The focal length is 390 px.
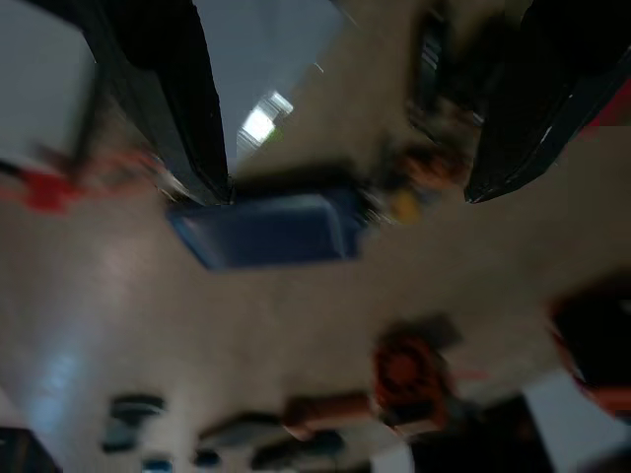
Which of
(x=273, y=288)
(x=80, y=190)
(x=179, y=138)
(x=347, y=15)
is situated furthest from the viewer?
(x=273, y=288)

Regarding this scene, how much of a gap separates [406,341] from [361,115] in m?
0.278

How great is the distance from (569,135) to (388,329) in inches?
13.63

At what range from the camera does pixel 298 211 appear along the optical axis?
22.6cm

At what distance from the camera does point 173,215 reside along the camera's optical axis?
230mm

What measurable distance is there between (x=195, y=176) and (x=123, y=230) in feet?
0.655

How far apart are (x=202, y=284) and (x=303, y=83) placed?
19.9 cm

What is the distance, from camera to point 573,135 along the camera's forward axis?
7.7 centimetres

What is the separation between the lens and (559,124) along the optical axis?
73 mm

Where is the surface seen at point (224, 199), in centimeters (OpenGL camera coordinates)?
(-2.3, 1.1, -9.7)

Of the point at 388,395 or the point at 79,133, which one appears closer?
the point at 79,133

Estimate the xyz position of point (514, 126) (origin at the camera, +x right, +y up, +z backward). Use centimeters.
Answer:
(4.3, 2.5, -8.4)

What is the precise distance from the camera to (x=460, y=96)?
17.9 cm

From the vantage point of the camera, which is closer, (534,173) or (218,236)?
(534,173)

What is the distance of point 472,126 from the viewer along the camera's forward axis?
0.193 m

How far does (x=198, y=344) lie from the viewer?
1.348ft

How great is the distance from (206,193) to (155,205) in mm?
161

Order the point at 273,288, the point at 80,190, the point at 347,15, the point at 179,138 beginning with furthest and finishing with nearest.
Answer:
the point at 273,288 → the point at 80,190 → the point at 347,15 → the point at 179,138

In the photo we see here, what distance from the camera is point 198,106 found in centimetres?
8.0

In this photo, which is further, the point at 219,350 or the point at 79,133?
the point at 219,350

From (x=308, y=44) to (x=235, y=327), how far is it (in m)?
0.291

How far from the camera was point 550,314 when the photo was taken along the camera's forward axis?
15.47 inches

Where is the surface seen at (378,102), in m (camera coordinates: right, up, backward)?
(0.029, 0.066, -0.186)
